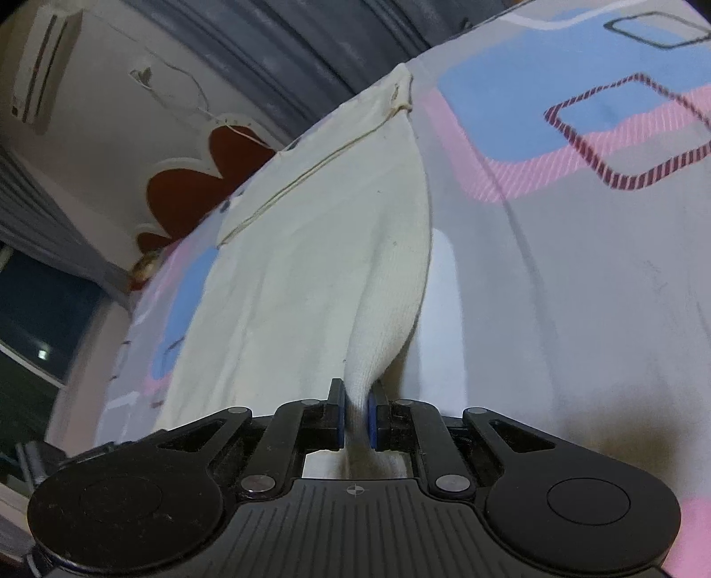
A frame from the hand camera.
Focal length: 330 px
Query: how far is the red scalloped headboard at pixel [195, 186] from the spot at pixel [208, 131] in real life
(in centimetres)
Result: 37.0
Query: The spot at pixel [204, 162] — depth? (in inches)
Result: 61.9
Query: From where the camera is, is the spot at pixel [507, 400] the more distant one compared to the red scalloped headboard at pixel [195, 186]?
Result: no
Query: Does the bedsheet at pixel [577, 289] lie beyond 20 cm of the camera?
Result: no
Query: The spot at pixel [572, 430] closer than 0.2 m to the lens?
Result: yes
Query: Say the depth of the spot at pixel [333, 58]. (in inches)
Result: 43.3
